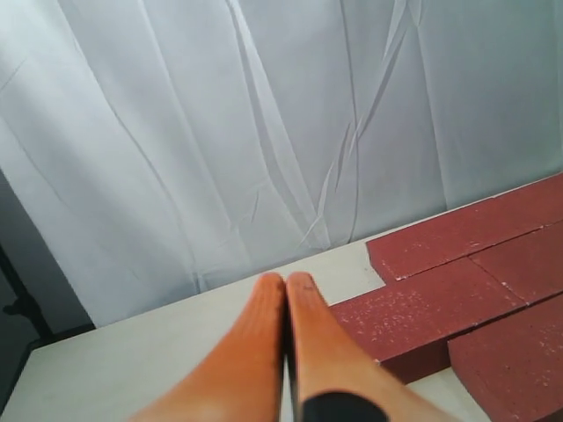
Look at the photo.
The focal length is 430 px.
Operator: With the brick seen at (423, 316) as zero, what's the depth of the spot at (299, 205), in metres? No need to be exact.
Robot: 0.25
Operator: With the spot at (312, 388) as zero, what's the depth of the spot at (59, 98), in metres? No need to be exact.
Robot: 0.58
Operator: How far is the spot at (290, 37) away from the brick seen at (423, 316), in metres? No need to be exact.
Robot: 0.45
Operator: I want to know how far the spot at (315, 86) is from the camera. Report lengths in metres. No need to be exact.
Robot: 0.72
